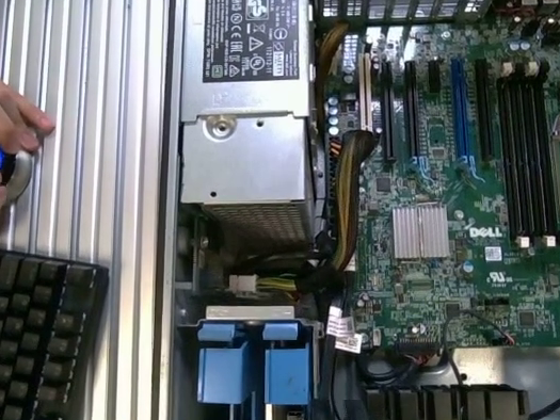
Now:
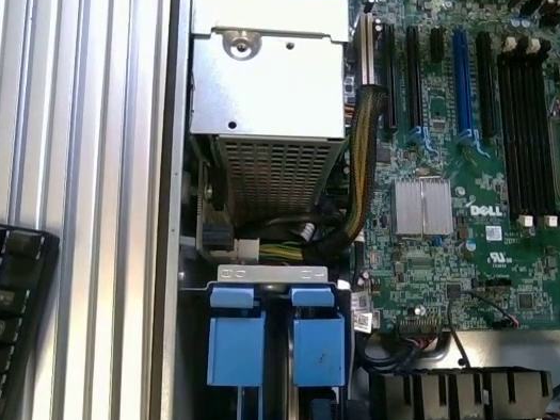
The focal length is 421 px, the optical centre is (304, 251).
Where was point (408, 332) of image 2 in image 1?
[407, 349]
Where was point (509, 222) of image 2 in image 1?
[509, 242]
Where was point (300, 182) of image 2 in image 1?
[288, 226]
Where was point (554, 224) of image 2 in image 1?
[552, 244]
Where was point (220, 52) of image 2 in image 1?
[204, 134]
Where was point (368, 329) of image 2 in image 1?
[357, 350]
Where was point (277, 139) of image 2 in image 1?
[249, 203]
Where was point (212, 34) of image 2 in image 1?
[198, 120]
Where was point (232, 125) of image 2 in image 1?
[213, 194]
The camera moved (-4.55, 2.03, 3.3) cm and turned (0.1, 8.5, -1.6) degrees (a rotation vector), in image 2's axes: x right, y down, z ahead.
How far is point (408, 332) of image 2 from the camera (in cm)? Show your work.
Same point in image 1: (407, 349)
Lens distortion: small
With the camera's turn undone = (407, 349) rotated by (-0.1, -8.5, 1.6) degrees = (340, 349)
Parallax in x = 340 - 408 = -68 px
Pixels from centre = 340 - 304 = 36 px
Depth = (focal length × move right - pixels from centre × move ahead) / parallax = (421 × (-4.55) - 36 × 3.3) / (-68) = (-1915.55 - 118.8) / (-68) = -2034.35 / (-68) = 29.9 cm
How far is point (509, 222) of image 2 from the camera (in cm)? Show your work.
Same point in image 1: (509, 242)
Lens distortion: small
With the camera's turn undone = (509, 242) rotated by (-0.1, -8.5, 1.6) degrees = (437, 248)
Parallax in x = 437 - 509 = -72 px
Pixels from centre = 437 - 304 = 133 px
Depth = (focal length × move right - pixels from centre × move ahead) / parallax = (421 × (-4.55) - 133 × 3.3) / (-72) = (-1915.55 - 438.9) / (-72) = -2354.45 / (-72) = 32.7 cm
